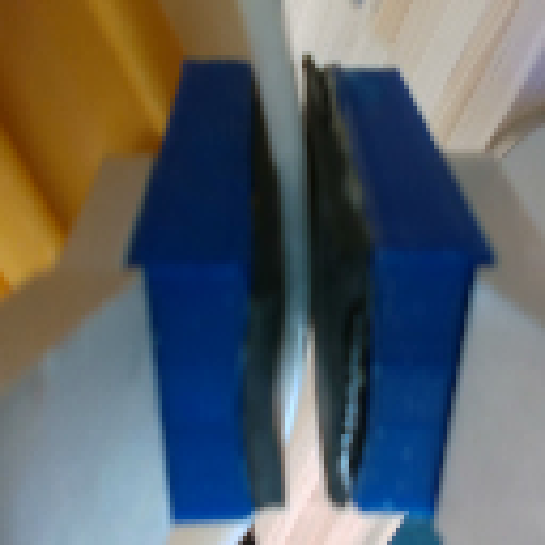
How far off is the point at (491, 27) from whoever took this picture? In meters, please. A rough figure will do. ~0.48 m
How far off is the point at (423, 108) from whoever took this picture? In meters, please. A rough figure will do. ~0.51 m
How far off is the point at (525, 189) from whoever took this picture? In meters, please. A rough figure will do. ~0.57 m
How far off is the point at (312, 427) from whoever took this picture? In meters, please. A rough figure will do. ~0.70 m
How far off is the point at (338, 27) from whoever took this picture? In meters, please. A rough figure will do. ~0.46 m
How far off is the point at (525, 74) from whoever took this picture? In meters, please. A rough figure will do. ~0.51 m
